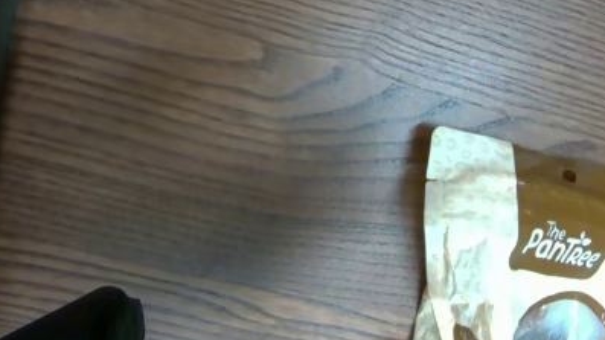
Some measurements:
Which side border of the image, left or right, has more space between it and the tan Pantree pouch at pixel (549, 224)?
[A] left [B] right
A

Which gripper side, right or left, should face the tan Pantree pouch at pixel (549, 224) for a sideways push, as the camera sees it?
[A] left [B] right
B

